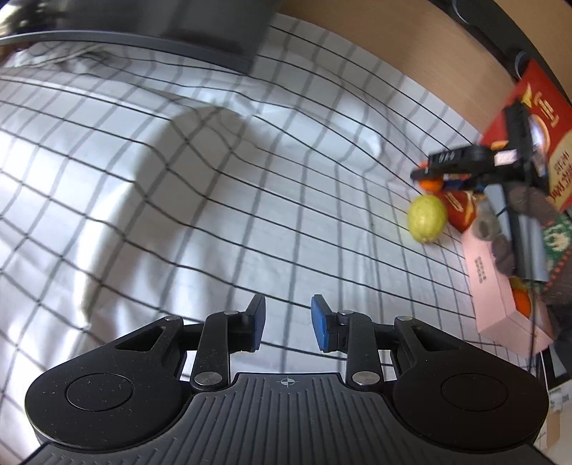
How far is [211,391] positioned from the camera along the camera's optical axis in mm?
56

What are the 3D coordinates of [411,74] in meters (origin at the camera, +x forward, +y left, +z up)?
(0.342, -0.203, 0.262)

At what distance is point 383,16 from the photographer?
0.282m

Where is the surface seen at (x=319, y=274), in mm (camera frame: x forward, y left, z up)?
(244, -31, -35)

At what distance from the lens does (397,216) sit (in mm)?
363

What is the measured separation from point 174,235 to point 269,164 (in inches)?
6.23

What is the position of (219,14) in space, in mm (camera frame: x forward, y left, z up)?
(205, 71, 235)

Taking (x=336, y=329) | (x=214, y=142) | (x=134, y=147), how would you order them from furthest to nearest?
1. (x=214, y=142)
2. (x=134, y=147)
3. (x=336, y=329)

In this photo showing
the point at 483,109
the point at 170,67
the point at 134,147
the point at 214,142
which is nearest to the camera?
the point at 134,147

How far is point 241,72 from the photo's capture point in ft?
0.821

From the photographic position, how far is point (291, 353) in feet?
0.612

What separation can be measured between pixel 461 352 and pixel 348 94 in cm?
36.6

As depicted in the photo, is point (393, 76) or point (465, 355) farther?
point (393, 76)

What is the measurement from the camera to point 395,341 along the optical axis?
0.280 ft

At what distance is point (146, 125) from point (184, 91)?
0.149 meters

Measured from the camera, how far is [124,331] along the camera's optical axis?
5.73 inches

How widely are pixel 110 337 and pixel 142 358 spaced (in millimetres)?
108

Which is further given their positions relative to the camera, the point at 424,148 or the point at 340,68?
the point at 424,148

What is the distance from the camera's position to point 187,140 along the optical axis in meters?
0.239

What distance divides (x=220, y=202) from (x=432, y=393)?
0.765 ft

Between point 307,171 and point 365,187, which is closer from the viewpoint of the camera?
point 307,171

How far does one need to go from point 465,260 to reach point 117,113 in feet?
1.725

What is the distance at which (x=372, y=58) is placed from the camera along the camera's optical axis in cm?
33.7
